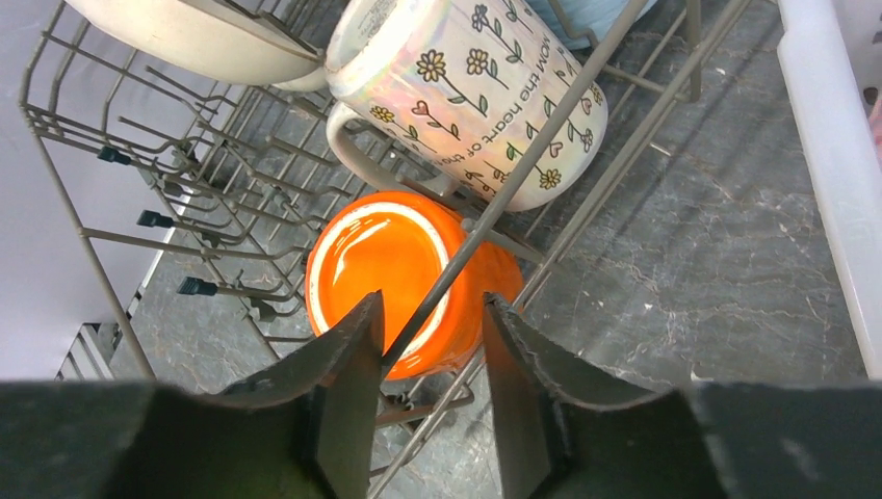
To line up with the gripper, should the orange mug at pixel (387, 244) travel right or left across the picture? right
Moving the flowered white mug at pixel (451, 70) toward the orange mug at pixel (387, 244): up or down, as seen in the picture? down
